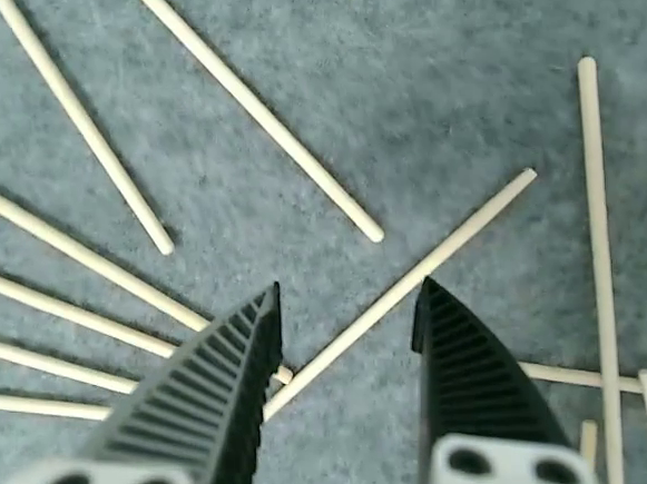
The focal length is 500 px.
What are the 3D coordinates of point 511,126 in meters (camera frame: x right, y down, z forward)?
(0.070, -0.043, 0.188)

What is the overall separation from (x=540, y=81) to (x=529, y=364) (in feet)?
0.36

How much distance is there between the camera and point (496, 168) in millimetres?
191

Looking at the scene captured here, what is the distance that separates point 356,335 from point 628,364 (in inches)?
4.42

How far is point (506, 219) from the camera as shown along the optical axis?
0.20m

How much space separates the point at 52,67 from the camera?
18.8 cm

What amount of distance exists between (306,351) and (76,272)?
98 millimetres

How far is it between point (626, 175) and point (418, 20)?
0.322 feet

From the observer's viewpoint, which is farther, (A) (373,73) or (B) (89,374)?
(B) (89,374)

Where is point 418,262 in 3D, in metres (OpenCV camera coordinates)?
(0.038, 0.008, 0.199)

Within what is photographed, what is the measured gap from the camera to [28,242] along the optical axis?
0.20m

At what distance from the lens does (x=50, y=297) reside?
0.21 m

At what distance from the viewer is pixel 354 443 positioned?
215mm

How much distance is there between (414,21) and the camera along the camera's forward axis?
0.18m

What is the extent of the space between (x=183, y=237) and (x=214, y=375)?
113mm

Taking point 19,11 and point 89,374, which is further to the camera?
point 89,374

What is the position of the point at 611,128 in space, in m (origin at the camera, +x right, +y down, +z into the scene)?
(0.108, -0.042, 0.187)

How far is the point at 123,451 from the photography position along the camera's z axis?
0.08m

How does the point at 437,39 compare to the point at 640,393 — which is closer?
the point at 437,39

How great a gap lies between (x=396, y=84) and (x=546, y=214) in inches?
3.00

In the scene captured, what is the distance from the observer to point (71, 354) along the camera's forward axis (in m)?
0.21
